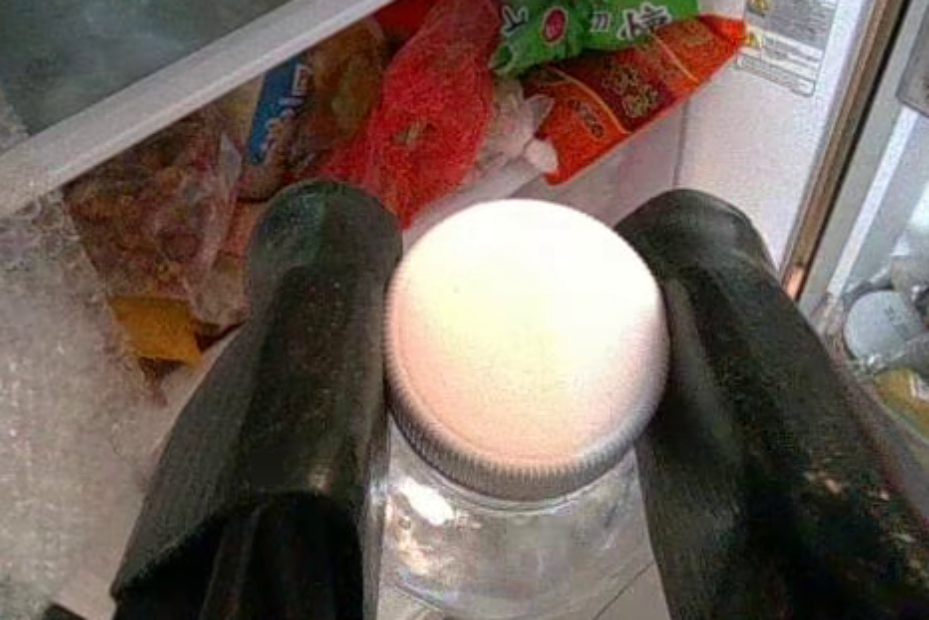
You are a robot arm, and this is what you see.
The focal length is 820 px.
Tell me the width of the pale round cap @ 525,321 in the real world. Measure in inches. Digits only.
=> 1.0
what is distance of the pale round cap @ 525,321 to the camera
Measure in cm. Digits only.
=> 7.7
